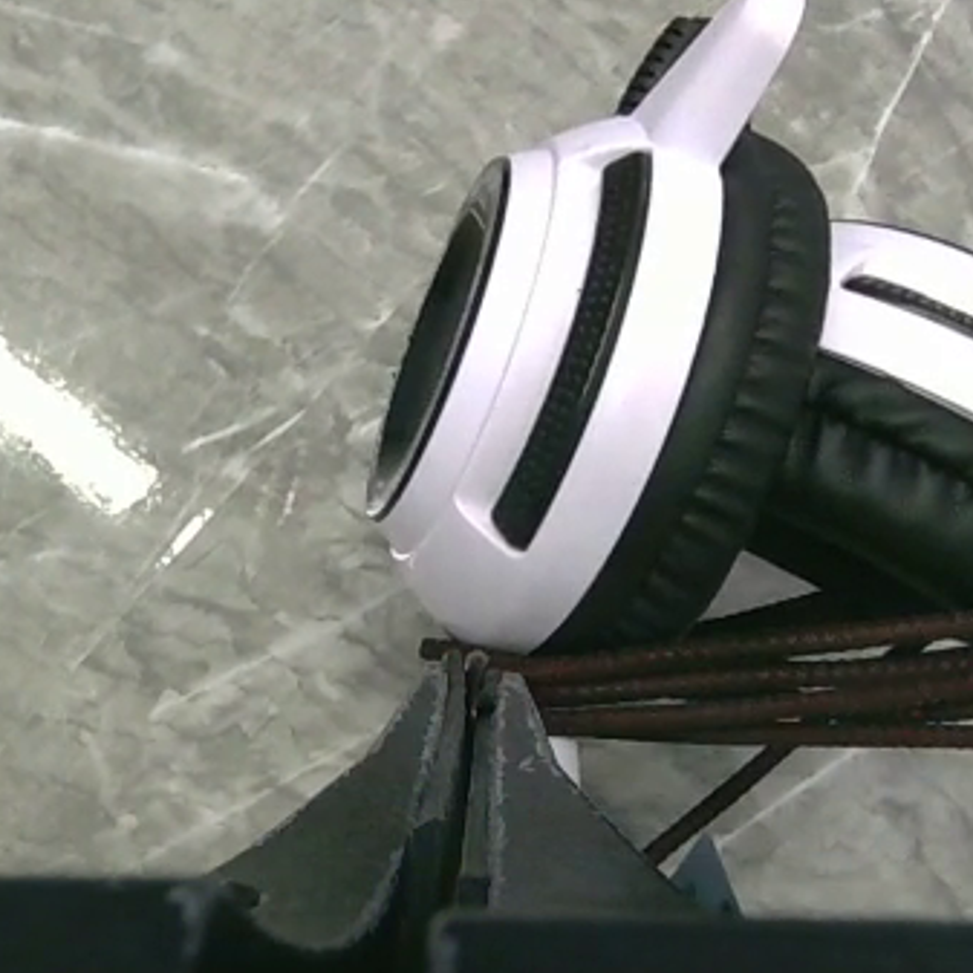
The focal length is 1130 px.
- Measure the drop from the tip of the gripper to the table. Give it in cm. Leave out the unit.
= 13.7
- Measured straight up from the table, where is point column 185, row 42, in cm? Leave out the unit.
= 0.0
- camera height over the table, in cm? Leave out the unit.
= 28.1
